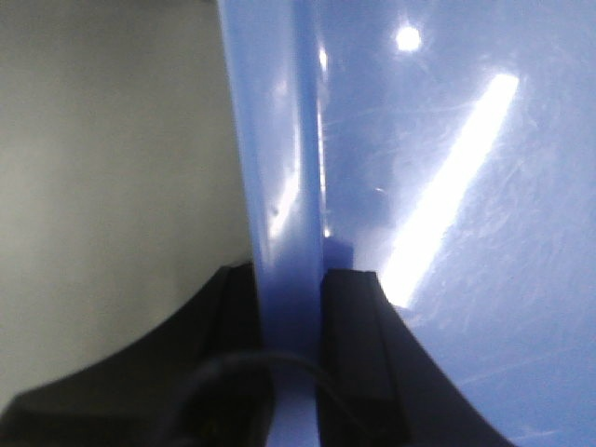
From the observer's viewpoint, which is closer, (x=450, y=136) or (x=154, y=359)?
(x=154, y=359)

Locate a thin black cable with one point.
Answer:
[234,368]

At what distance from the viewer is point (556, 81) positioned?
116 millimetres

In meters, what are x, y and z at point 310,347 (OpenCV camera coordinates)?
(0.005, 0.030, 0.096)

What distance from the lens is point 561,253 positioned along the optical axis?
0.13m

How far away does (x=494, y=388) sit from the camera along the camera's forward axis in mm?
139

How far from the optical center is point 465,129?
0.390 ft

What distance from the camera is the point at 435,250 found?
5.03 inches

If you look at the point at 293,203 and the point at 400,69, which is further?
the point at 400,69

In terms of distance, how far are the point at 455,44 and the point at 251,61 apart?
0.06 meters

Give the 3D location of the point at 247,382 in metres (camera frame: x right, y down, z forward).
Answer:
(-0.007, 0.031, 0.081)

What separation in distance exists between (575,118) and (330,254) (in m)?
0.07

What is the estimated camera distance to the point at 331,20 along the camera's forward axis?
0.11m

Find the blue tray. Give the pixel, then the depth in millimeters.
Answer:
[466,186], 123 millimeters

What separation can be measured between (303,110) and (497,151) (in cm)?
5.7

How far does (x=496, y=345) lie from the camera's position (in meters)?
0.14

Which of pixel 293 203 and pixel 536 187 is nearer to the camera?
pixel 293 203

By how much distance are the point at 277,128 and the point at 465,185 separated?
6.2cm

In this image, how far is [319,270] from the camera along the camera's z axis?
10.5 cm
